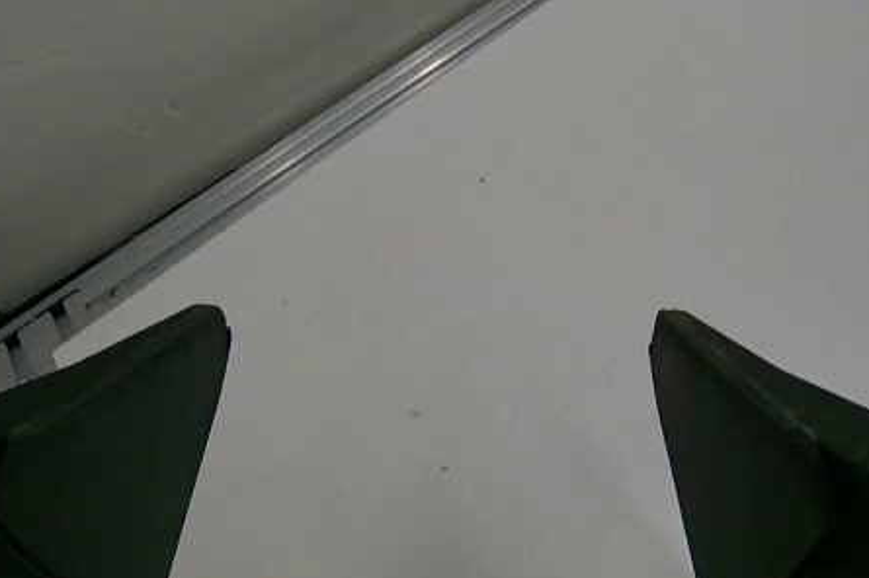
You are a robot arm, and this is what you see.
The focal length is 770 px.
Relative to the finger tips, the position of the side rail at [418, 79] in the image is higher.
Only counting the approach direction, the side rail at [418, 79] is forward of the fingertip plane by 10.9 in.
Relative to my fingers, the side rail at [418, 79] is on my left.
